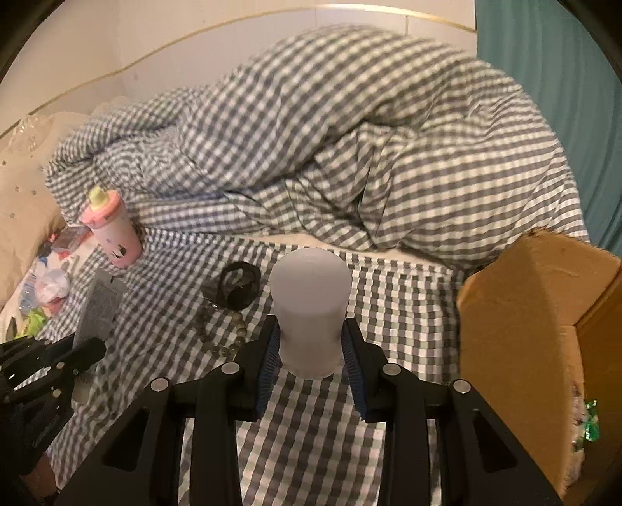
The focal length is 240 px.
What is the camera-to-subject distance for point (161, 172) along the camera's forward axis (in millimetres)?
332

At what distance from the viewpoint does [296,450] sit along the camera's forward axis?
0.176 m

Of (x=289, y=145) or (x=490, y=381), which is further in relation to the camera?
(x=289, y=145)

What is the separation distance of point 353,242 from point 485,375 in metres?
0.258

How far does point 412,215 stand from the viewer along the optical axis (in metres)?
0.273

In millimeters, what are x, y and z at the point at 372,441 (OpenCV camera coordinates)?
(59, 174, 178)

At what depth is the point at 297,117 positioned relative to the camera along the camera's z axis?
0.848ft

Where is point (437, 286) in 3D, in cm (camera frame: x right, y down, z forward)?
(17.3, 3.4, 29.5)

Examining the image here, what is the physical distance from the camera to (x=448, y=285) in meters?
0.289

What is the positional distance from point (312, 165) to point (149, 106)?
0.408 metres

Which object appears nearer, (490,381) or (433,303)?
(490,381)

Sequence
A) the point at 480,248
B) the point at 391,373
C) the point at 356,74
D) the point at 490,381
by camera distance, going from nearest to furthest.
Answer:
the point at 391,373, the point at 490,381, the point at 356,74, the point at 480,248

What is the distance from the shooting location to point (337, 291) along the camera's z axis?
0.289ft

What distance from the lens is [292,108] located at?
0.249 meters

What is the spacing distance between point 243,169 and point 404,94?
24.5 centimetres

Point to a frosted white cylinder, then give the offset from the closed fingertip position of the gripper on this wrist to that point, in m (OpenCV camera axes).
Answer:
[308, 311], offset (-0.002, -0.018, -0.043)

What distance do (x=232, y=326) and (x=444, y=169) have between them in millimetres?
320

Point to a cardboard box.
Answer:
(524,311)

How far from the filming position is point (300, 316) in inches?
3.46
